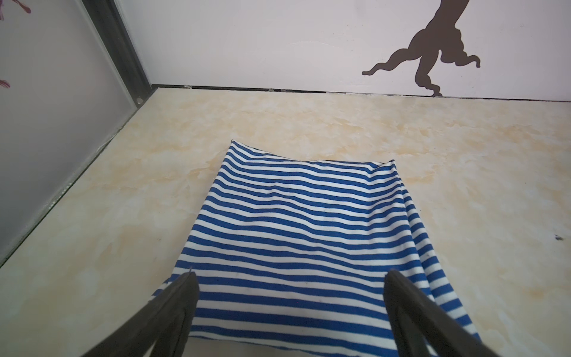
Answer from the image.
**Question:** Compare the depth of the spot at pixel (508, 21) and the spot at pixel (342, 248). Which is farther? Answer in a sentence.
**Answer:** That's the spot at pixel (508, 21).

**Question:** What's the depth of the spot at pixel (202, 78) in this frame? Answer in a sentence.
**Answer:** I'd estimate 416 mm.

**Question:** How far apart, point to point, are the spot at pixel (342, 248) and the spot at pixel (486, 217)? Tell me briefly.
**Answer:** Roughly 183 mm in a straight line.

**Question:** How far is the spot at pixel (68, 275) from where the picture was taken? Tell me briefly.
**Answer:** 164 mm from the camera.

**Question:** Compute the norm of the vector from the spot at pixel (519, 217) to the spot at pixel (424, 233). Tell me briefly.
**Answer:** Just about 152 mm.

**Question:** Which lies at a shorter distance from the camera: the spot at pixel (424, 233) or the spot at pixel (519, 217)? Answer in a sentence.
**Answer:** The spot at pixel (424, 233) sits closer.

